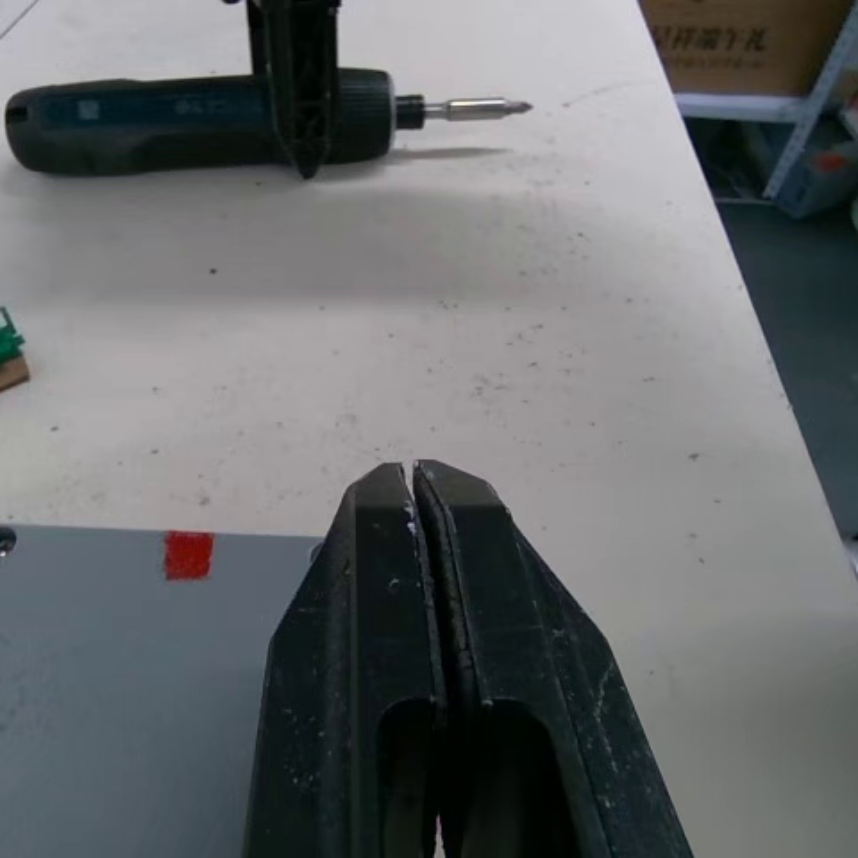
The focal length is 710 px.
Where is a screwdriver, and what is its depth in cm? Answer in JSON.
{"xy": [104, 126], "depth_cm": 30.1}
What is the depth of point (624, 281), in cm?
27.6
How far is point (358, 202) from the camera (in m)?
0.308
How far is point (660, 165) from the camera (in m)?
0.332
